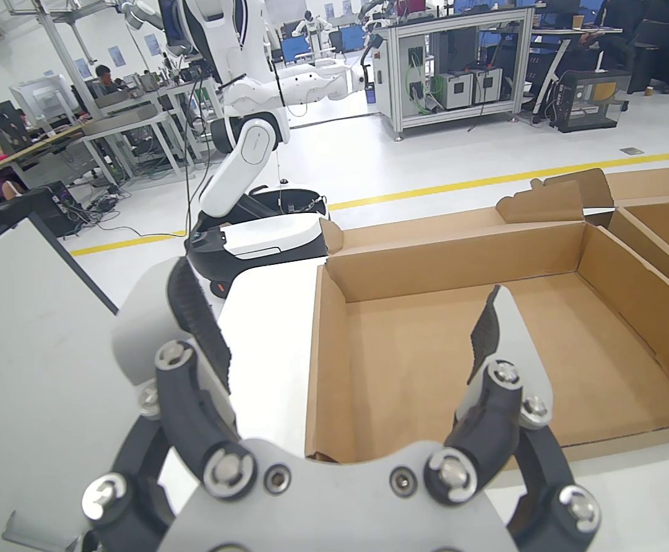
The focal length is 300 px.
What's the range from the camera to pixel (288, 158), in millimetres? About 2853 millimetres
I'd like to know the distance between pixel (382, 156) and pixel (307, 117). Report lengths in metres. About 1.819 metres
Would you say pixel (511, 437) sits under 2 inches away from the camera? Nope
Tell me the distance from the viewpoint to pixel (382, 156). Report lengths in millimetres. About 2506 millimetres
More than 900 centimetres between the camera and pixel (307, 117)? Nope
